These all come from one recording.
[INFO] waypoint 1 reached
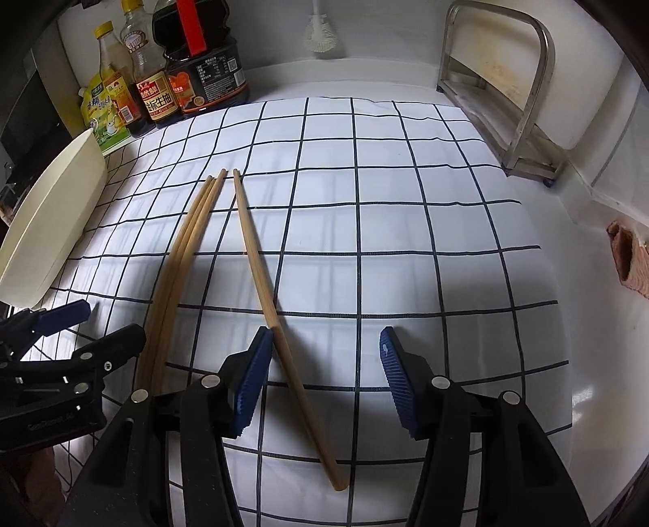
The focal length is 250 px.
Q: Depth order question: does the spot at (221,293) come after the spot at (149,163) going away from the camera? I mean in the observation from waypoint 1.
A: No.
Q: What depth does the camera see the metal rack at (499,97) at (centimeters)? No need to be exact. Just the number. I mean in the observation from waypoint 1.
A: 23
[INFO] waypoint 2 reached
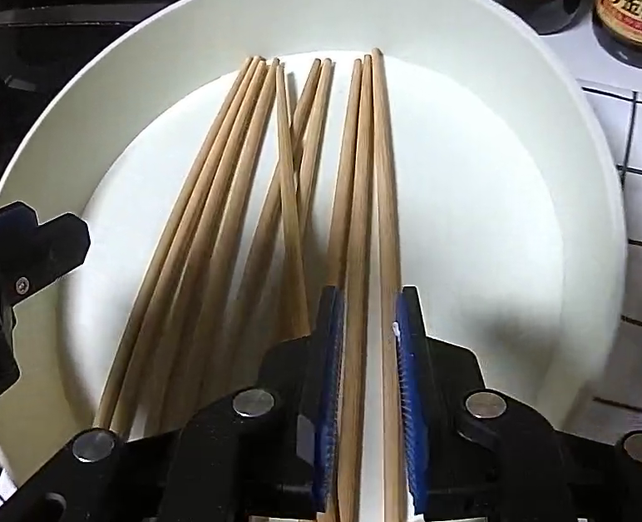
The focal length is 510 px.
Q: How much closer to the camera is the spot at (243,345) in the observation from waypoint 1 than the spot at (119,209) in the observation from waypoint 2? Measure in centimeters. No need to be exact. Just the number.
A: 15
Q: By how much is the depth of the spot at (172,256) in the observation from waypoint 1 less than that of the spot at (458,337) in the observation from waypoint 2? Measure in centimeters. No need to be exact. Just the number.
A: 5
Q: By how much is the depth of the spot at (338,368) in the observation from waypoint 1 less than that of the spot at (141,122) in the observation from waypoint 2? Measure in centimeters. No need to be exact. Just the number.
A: 17
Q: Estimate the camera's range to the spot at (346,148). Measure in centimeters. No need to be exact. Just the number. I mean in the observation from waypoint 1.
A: 19
